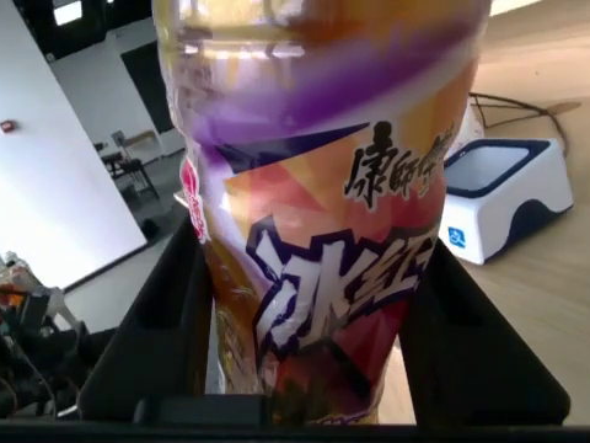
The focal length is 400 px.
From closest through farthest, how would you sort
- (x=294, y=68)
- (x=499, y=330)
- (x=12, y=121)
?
(x=294, y=68) < (x=499, y=330) < (x=12, y=121)

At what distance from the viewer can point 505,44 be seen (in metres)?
0.669

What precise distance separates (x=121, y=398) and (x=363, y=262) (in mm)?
48

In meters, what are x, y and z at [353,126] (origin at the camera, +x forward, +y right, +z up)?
(0.063, 0.009, 0.015)

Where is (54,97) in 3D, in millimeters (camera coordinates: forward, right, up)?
(2800, -1721, 885)

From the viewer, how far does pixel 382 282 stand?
82 mm

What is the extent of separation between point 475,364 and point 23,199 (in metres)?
3.424

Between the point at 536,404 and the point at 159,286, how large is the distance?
73 mm

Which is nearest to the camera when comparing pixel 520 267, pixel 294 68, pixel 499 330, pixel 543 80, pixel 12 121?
pixel 294 68

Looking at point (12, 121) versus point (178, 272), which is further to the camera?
point (12, 121)

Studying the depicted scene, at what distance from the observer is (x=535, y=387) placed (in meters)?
0.070

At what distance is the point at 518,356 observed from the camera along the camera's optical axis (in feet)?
0.247

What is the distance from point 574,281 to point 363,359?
10.46 inches

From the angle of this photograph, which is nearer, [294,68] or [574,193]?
[294,68]

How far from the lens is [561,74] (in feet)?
2.027

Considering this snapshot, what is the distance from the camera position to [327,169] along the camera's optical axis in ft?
0.219

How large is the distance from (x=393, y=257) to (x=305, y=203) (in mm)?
23

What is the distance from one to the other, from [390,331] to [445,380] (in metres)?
0.020

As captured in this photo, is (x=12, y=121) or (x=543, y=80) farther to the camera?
(x=12, y=121)

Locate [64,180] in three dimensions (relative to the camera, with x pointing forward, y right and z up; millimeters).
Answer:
(2939, -1728, 307)

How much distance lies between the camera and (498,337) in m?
0.079

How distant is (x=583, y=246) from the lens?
31.6 centimetres

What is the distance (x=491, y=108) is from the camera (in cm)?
65.8
